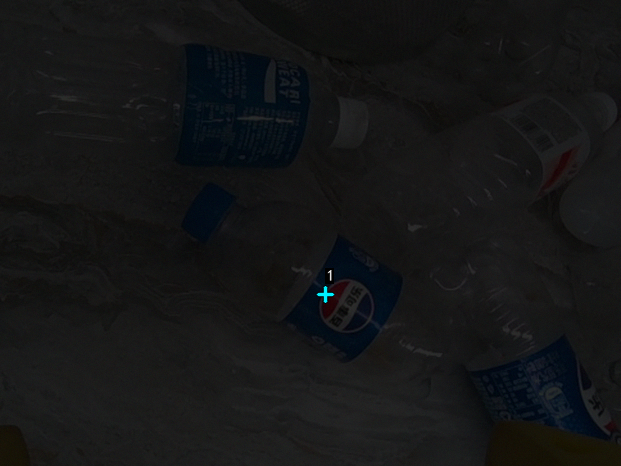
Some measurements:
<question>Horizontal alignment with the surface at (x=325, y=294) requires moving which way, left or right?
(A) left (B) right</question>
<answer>(B)</answer>
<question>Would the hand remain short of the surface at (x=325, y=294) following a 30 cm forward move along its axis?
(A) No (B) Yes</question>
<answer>(A)</answer>
